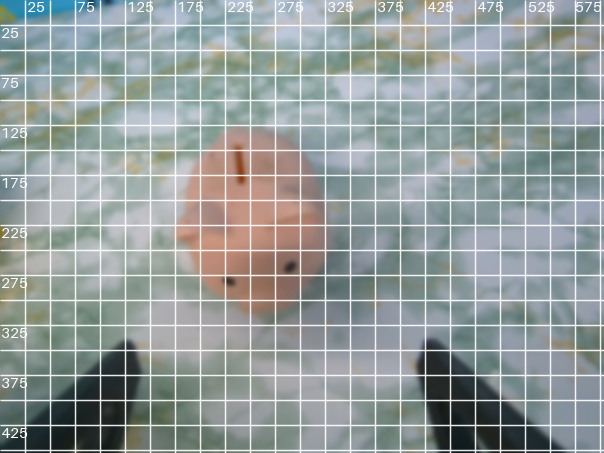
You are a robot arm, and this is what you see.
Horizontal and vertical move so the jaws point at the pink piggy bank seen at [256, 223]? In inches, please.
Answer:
Shift 0.3 inches to the left and 0.0 inches up.
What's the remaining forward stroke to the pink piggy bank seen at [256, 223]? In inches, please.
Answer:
2.9 inches or so.
